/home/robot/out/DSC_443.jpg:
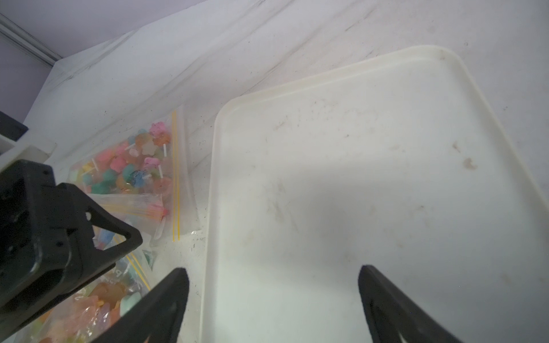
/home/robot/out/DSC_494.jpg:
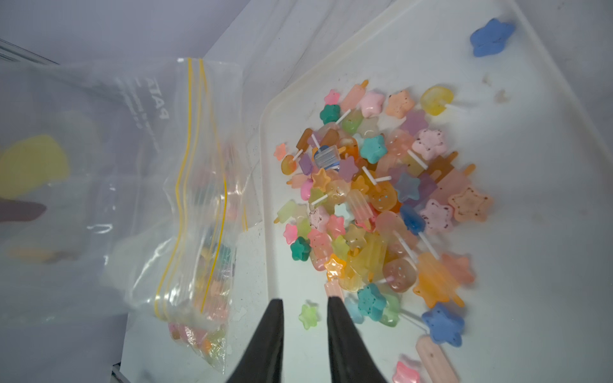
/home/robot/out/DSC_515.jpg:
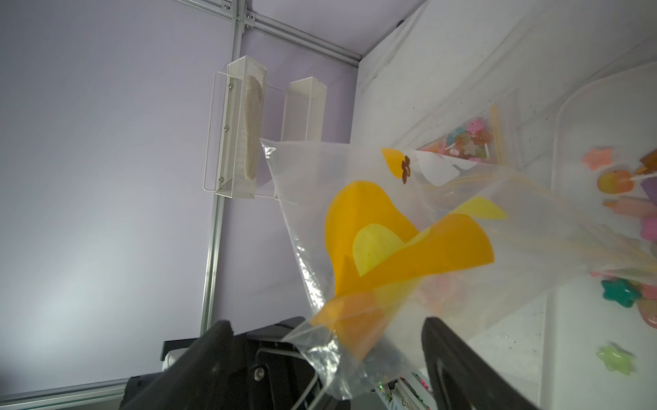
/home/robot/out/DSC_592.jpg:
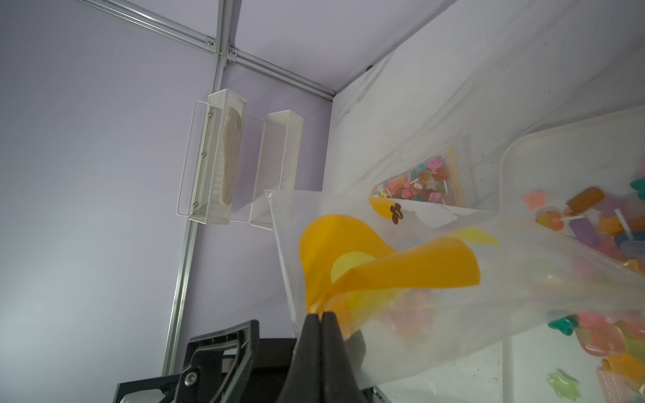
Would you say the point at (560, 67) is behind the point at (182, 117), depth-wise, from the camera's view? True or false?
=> False.
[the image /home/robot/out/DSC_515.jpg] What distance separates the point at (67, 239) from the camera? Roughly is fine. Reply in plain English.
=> About 57 centimetres.
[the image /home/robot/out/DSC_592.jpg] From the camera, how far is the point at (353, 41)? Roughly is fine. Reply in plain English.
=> The camera is 60 centimetres from the point at (353, 41).
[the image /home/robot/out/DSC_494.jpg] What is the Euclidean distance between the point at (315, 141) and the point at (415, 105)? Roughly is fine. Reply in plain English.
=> Around 10 centimetres.
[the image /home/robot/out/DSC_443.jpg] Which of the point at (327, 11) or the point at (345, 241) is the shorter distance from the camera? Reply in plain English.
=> Pretty sure it's the point at (345, 241).
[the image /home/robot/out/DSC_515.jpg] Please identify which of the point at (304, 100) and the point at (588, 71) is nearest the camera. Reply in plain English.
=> The point at (588, 71), it seems.
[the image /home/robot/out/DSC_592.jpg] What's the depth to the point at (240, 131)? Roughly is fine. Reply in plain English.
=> Its depth is about 61 centimetres.
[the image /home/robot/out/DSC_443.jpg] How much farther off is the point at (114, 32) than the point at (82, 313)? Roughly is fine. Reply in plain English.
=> That's about 29 centimetres.
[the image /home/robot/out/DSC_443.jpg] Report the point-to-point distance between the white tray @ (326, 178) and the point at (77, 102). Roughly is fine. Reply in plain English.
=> Roughly 54 centimetres.
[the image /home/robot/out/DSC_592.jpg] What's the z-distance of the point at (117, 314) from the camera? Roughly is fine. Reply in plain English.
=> It's about 59 centimetres away.
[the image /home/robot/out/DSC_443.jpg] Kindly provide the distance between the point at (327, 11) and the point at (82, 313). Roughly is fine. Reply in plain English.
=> About 46 centimetres.
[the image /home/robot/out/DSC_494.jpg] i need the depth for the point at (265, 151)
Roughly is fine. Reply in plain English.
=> Roughly 32 centimetres from the viewpoint.
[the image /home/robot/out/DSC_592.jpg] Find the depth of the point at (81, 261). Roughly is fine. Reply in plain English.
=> Roughly 56 centimetres.
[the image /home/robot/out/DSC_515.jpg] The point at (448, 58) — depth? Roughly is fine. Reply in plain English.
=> Its depth is about 43 centimetres.
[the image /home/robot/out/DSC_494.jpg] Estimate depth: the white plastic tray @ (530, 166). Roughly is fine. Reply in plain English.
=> Roughly 14 centimetres.
